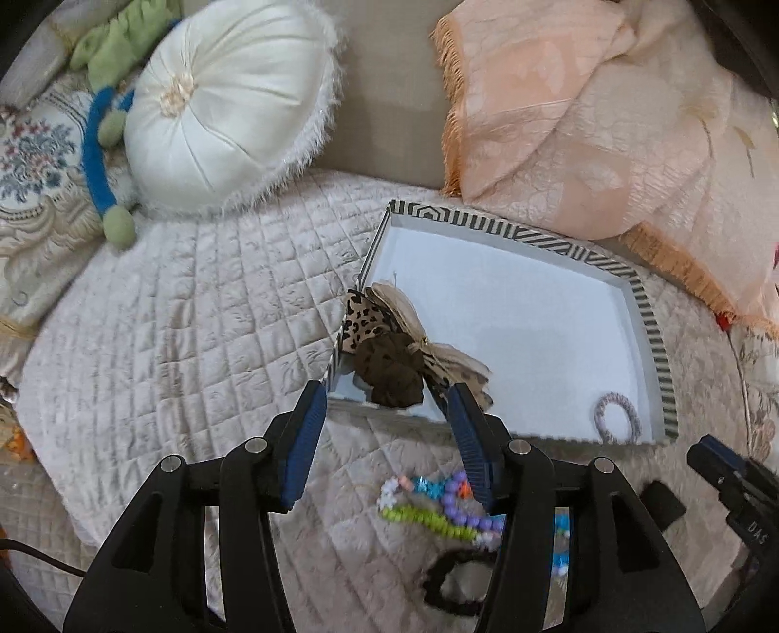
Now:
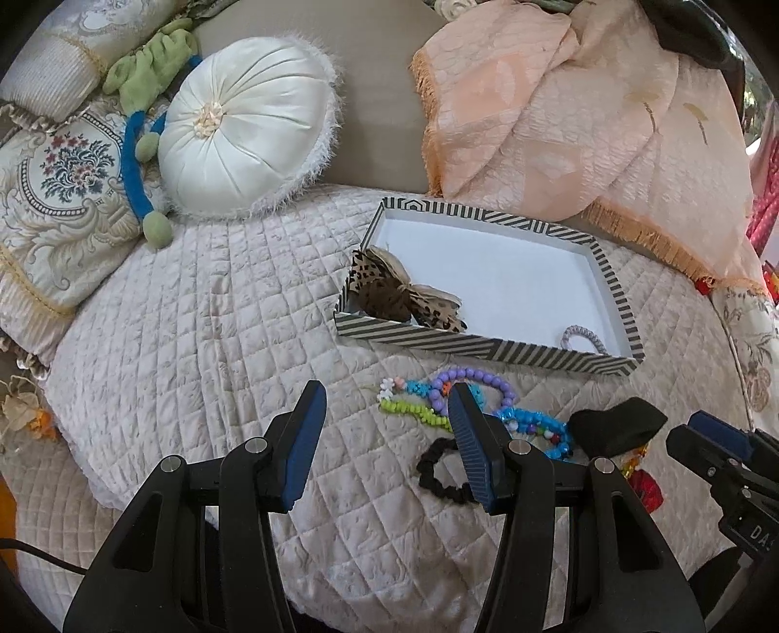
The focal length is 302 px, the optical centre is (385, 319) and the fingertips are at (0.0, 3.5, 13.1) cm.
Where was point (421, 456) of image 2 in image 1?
[428, 571]
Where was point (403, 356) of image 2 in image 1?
[411, 440]
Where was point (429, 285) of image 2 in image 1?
[449, 344]
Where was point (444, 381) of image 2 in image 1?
[460, 480]
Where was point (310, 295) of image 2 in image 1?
[291, 338]
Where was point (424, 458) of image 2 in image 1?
[431, 576]
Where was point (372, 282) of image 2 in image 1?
[374, 338]
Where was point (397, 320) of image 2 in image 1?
[406, 406]
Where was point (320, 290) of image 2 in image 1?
[304, 333]
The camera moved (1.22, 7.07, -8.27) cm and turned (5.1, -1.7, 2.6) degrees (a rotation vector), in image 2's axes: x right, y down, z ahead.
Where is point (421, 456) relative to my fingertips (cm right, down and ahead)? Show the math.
Same point in image 1: (428, 571)
Lens distortion: too large to triangulate
Depth: about 20.9 cm
Right of the camera: about 2.7 cm
Down from the camera: about 10.3 cm
From the fingertips = (right, down, depth) - fingertips = (2.7, 10.3, 20.9) - (0.0, 3.5, 13.1) = (2.7, 6.8, 7.8) cm
Would closing now pinch that exact spot? no
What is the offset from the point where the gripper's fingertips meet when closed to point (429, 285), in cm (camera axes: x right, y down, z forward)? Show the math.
Same point in image 1: (449, 344)
Lens distortion: small
Corrected for the turn = (449, 344) rotated by (-5.1, 1.7, -2.6) degrees = (461, 368)
Parallax in y = 368 - 285 = 83 px
Pixels from centre = 368 - 319 = 49 px
Depth = (focal length * move down - pixels from centre * move ahead) / parallax = (302 * 7.07 - 49 * (-8.27)) / 83 = (2135.14 - (-405.23)) / 83 = 2540.37 / 83 = 30.6 cm
Right of the camera = (x - centre x) * depth / focal length = (429 - 385) * 30.6 / 302 = 4.5 cm
Down from the camera = (y - centre y) * depth / focal length = (285 - 319) * 30.6 / 302 = -3.4 cm
From the fingertips = (right, down, depth) - fingertips = (4.5, -3.4, 30.6) - (0.0, 3.5, 13.1) = (4.5, -6.9, 17.5) cm
Would closing now pinch that exact spot? no
